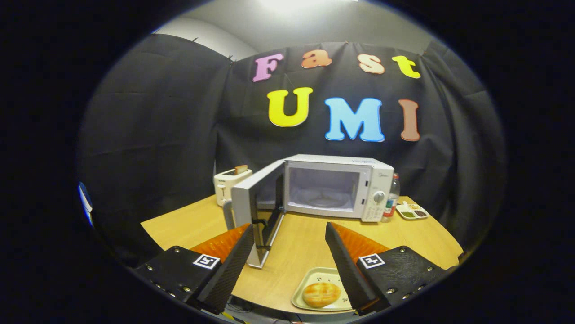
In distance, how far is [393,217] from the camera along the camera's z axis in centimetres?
45.6

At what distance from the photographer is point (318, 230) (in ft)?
1.40

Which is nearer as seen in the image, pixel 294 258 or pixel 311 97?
pixel 294 258

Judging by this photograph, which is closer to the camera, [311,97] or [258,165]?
[311,97]

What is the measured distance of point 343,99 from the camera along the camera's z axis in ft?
2.47

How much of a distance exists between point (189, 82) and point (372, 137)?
126.4 cm

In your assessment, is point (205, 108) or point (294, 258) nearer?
point (294, 258)

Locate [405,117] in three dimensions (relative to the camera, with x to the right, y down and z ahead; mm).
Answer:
(669, -339, 626)

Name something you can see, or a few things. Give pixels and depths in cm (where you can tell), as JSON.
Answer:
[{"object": "white microwave", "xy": [341, 189]}, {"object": "plastic bottle", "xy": [393, 195], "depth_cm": 42.1}, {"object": "round golden bun", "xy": [321, 294]}, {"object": "wooden table", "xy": [300, 252], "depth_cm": 32.7}, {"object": "white toaster", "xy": [227, 184], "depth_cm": 55.8}, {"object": "small divided dish", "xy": [412, 211], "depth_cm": 45.1}]

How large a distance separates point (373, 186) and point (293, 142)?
59.0 cm

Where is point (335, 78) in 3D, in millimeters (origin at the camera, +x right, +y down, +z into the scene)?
(278, -658, 747)

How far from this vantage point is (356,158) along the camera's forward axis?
60.5 cm

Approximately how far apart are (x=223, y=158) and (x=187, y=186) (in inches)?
14.59

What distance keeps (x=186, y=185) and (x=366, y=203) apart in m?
1.05

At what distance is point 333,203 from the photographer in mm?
518

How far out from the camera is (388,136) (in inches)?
27.19

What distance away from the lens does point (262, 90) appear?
918mm

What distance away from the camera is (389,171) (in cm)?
39.0
